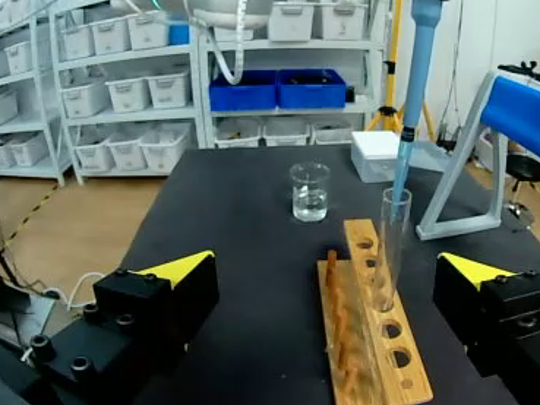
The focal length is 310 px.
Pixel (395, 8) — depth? 140.1cm.
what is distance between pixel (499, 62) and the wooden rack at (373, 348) 304.1cm.
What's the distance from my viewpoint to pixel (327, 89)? 172.0cm.
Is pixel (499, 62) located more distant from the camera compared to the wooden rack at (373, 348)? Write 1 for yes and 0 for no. 1
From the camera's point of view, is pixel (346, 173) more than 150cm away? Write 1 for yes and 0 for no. 0
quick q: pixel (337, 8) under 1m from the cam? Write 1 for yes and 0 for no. 0
